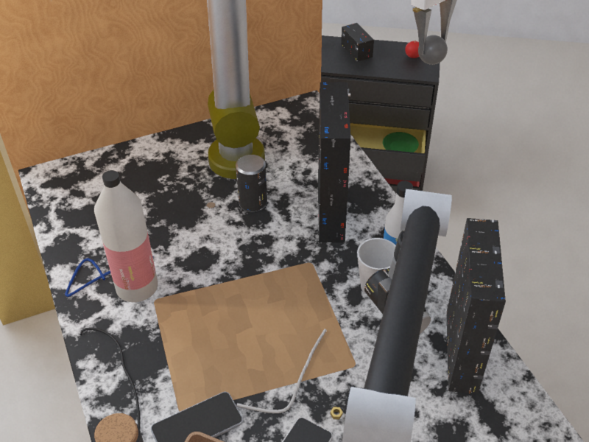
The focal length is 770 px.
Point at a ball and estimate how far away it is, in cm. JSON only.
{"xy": [434, 50], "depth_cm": 174.8}
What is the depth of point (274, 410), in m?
1.403
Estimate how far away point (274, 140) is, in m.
1.946
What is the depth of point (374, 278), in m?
1.431
